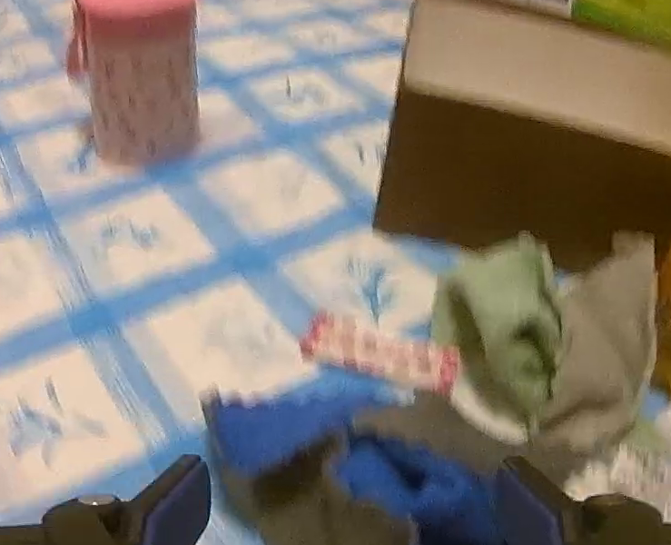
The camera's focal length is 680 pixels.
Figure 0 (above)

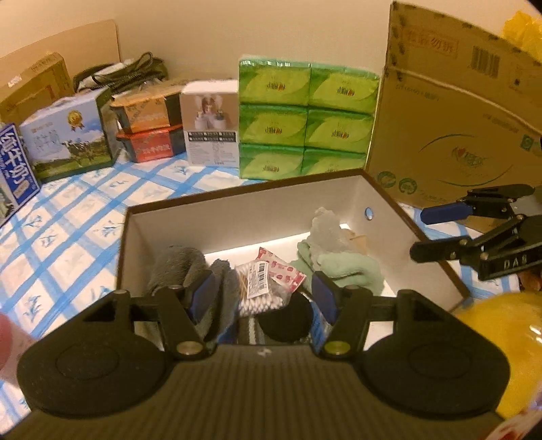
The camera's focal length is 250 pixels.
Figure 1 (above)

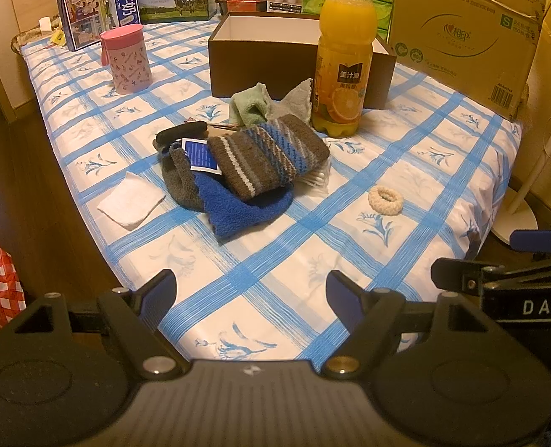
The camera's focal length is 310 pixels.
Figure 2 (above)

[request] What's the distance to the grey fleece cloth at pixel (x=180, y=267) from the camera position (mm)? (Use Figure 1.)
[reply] approx. 306 mm
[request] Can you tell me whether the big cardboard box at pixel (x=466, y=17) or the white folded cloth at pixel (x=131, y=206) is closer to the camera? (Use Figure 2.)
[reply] the white folded cloth
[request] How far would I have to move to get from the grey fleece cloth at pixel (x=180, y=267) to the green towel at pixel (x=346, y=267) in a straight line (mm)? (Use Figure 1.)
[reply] approx. 207 mm
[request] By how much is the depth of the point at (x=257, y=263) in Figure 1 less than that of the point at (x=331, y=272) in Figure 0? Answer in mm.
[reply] 126 mm
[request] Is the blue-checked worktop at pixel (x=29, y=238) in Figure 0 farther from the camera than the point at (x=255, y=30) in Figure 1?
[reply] no
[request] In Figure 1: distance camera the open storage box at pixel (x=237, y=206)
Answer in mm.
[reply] approx. 339 mm
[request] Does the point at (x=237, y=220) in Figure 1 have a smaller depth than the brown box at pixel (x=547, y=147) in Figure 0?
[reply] yes
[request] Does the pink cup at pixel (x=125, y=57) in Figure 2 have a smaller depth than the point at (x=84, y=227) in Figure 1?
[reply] no
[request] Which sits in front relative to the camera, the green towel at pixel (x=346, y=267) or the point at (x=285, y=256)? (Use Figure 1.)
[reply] the green towel at pixel (x=346, y=267)
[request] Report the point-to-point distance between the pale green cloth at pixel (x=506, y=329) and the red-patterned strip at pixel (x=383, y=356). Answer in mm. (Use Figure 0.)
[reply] approx. 77 mm
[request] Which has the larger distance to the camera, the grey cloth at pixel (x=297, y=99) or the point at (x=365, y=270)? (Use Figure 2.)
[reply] the grey cloth at pixel (x=297, y=99)
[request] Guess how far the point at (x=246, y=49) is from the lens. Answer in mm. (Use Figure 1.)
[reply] approx. 949 mm
